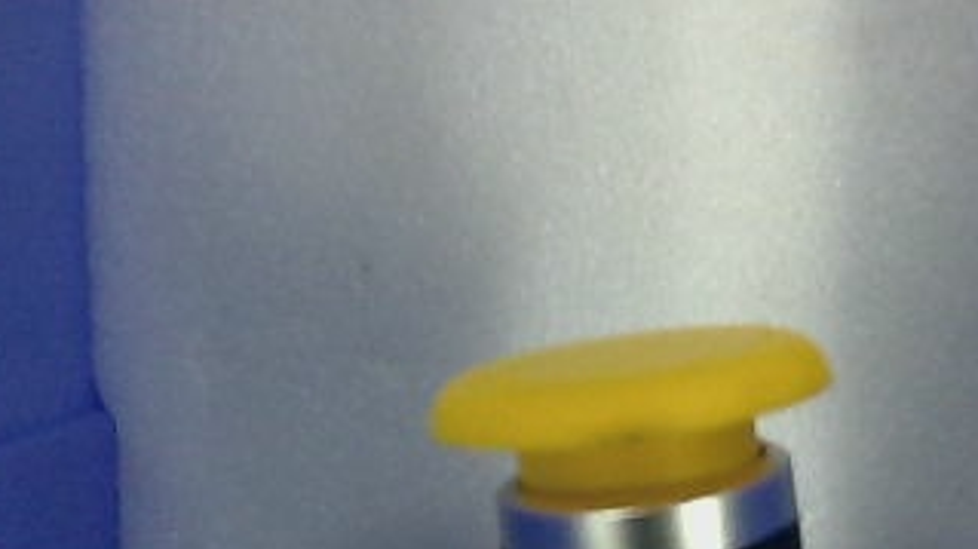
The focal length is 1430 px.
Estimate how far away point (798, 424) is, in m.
0.20
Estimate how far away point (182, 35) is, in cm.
18.8
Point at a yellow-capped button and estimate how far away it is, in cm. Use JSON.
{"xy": [617, 421], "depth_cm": 14.0}
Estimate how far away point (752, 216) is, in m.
0.19
